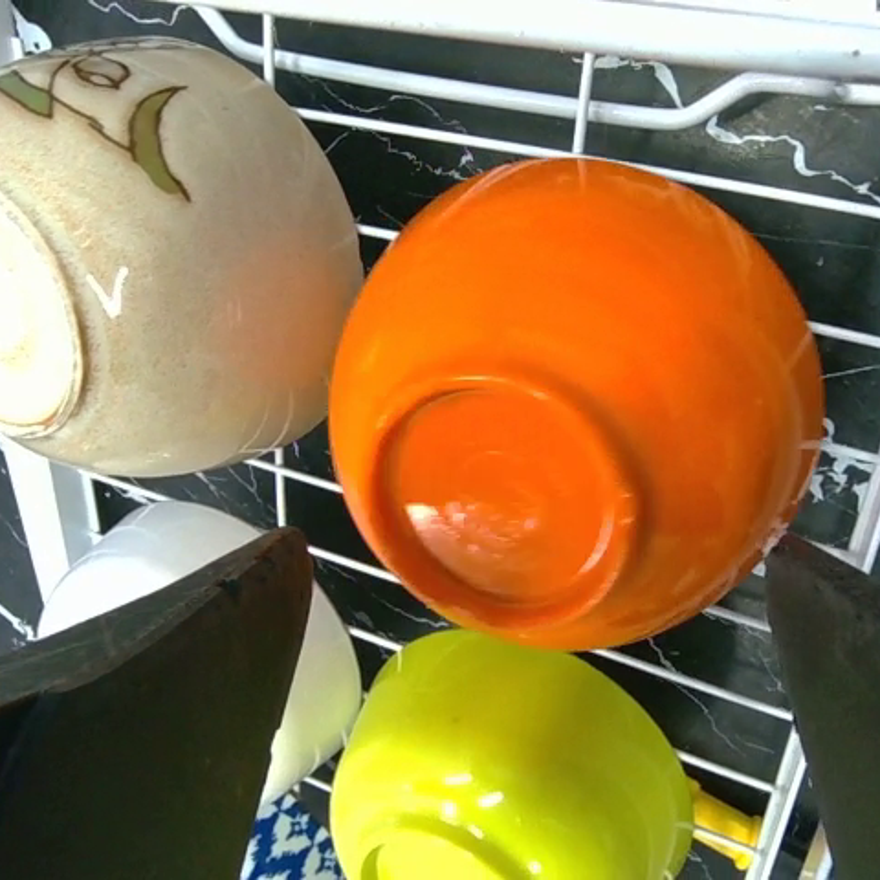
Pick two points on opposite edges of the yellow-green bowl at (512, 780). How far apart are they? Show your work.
Real size ≈ 9.4 cm
Edge pixels: (343, 755), (675, 755)
Apparent size = 675 - 343 = 332 px
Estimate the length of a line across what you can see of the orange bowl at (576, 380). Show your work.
Real size ≈ 9.6 cm
Edge pixels: (420, 596), (724, 215)
Apparent size = √((724 - 420)² + (596 - 215)²) = 487 px
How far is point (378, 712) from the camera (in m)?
0.23
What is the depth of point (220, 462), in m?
0.21
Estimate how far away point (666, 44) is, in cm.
7.7
